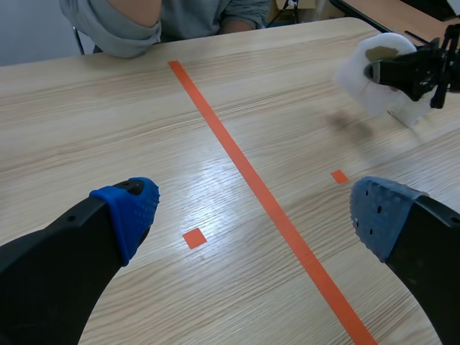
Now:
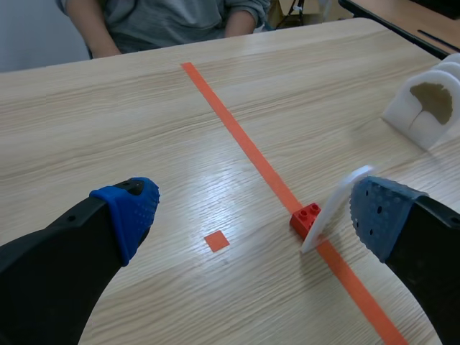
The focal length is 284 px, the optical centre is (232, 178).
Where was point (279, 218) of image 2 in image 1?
[257, 217]
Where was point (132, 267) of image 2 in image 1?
hidden
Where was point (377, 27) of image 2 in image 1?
[365, 27]
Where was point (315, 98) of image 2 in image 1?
[299, 98]
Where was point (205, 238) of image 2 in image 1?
[183, 236]
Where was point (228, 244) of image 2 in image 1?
[206, 241]
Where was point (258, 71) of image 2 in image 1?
[244, 70]
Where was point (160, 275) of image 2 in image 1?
[139, 270]
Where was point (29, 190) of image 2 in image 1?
[13, 186]
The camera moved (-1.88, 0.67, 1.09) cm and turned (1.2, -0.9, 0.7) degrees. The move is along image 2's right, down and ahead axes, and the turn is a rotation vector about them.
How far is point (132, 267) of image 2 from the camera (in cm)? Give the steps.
In image 1: hidden, so can't triangulate
Depth by eye ~ 27.0 cm
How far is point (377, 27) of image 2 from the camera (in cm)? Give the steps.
In image 1: (365, 27)
Lens distortion: small
With the camera's turn undone = (365, 27) rotated by (-1.2, 0.9, -0.7) degrees = (367, 32)
Parallax in x = 367 - 377 = -10 px
Pixels from centre = 367 - 232 = 135 px
Depth = (focal length * move right - pixels from centre * move ahead) / parallax = (284 * (-1.88) - 135 * 1.09) / (-10) = (-533.92 - 147.15) / (-10) = -681.07 / (-10) = 68.1 cm
